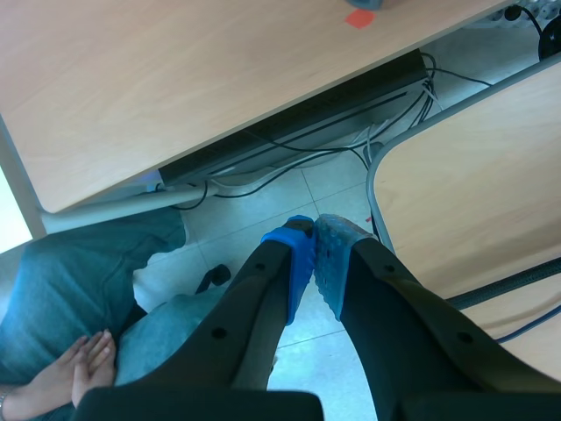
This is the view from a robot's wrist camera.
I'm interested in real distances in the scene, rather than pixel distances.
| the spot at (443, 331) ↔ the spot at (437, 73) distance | 1067 mm |
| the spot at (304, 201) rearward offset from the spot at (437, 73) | 182 mm |
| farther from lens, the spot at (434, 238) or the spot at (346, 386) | The spot at (346, 386) |
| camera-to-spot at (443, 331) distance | 66 mm |
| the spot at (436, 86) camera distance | 963 mm |
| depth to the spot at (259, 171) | 1143 mm |
